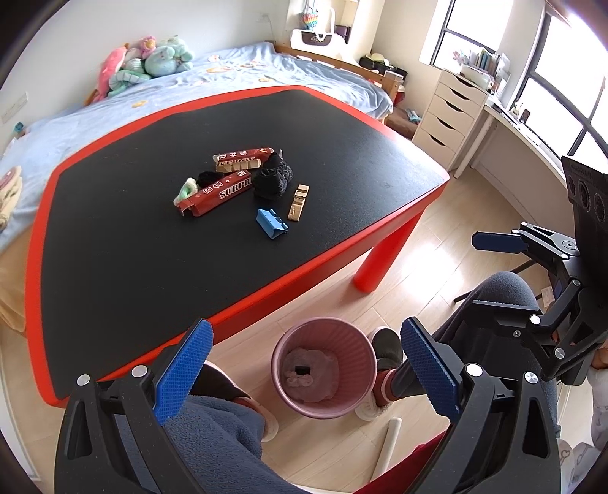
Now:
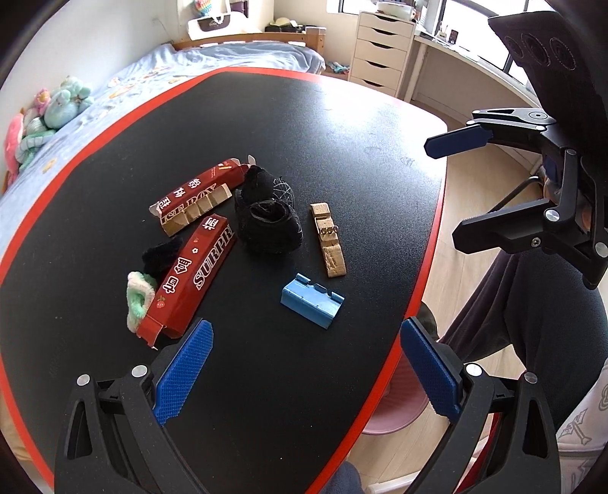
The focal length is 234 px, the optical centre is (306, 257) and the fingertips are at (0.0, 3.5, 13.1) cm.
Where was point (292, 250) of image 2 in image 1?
[275, 199]
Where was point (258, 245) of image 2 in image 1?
[260, 191]
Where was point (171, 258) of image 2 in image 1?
[213, 180]
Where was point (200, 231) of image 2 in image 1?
[234, 174]
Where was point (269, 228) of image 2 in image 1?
[265, 179]
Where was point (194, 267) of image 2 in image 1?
[223, 187]
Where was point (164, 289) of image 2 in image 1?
[203, 191]
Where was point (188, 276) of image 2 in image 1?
[217, 190]
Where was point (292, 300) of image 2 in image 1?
[260, 216]
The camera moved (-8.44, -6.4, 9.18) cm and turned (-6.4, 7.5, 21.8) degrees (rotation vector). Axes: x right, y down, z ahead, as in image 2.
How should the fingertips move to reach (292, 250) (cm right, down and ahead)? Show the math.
In image 1: (275, 199)
Lens distortion: small
Corrected for the turn = (275, 199) rotated by (6.4, -7.5, -21.8) degrees = (216, 191)
Shift in x = 216 - 292 = -76 px
Pixels from centre = 216 - 306 = -90 px
Depth = (focal length * move right - pixels from centre * move ahead) / shift = (234 * (-8.44) - (-90) * 9.18) / (-76) = (-1974.96 - (-826.2)) / (-76) = -1148.76 / (-76) = 15.1 cm
Right of the camera = (x - centre x) * depth / focal length = (292 - 306) * 15.1 / 234 = -0.9 cm
Down from the camera = (y - centre y) * depth / focal length = (250 - 257) * 15.1 / 234 = -0.5 cm
Offset = (right, down, depth) - fingertips = (-0.9, -0.5, 15.1) - (0.0, 3.5, 13.1) = (-0.9, -4.0, 2.0) cm
Between the fingers? no
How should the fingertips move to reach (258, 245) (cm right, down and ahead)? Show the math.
In image 1: (260, 191)
Lens distortion: too large to triangulate
Depth by eye ~ 13.8 cm
Right of the camera = (x - centre x) * depth / focal length = (258 - 306) * 13.8 / 234 = -2.8 cm
Down from the camera = (y - centre y) * depth / focal length = (245 - 257) * 13.8 / 234 = -0.7 cm
Offset = (right, down, depth) - fingertips = (-2.8, -0.7, 13.8) - (0.0, 3.5, 13.1) = (-2.8, -4.2, 0.7) cm
Between the fingers? no
